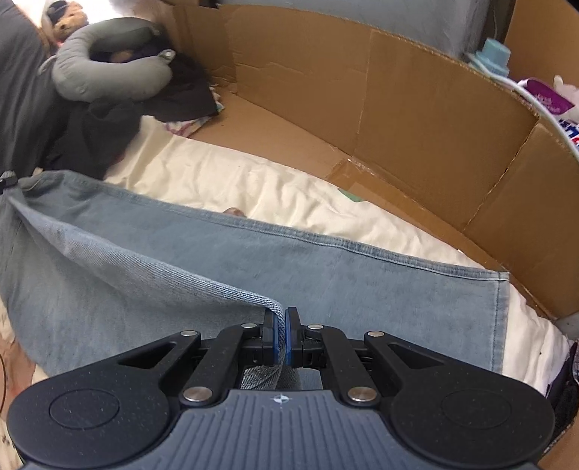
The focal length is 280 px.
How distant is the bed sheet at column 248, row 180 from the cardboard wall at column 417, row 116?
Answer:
24 centimeters
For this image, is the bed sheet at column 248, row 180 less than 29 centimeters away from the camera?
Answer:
nope
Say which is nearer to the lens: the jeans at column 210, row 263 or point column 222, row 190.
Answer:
the jeans at column 210, row 263
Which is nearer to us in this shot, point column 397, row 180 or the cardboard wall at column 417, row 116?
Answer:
the cardboard wall at column 417, row 116
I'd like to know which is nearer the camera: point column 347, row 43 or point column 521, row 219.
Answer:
point column 521, row 219
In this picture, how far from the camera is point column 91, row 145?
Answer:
36 centimeters
